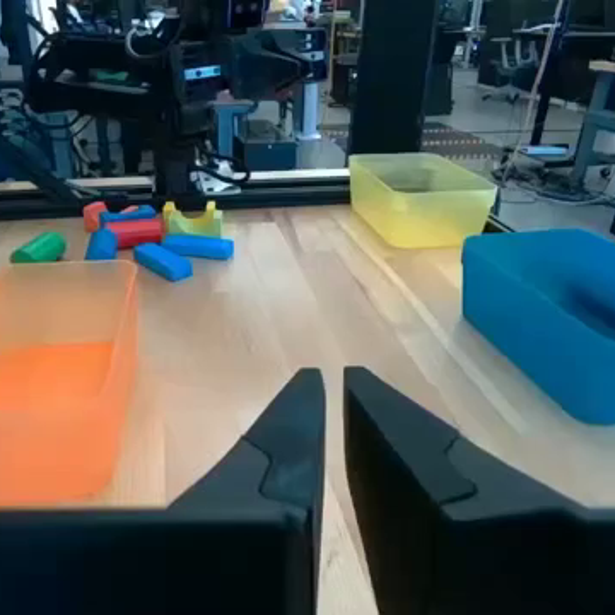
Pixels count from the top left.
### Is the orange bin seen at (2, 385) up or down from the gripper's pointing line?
down

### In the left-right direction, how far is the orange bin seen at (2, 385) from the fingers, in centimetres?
left 20.5

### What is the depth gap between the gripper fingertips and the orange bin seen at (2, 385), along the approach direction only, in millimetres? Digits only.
252

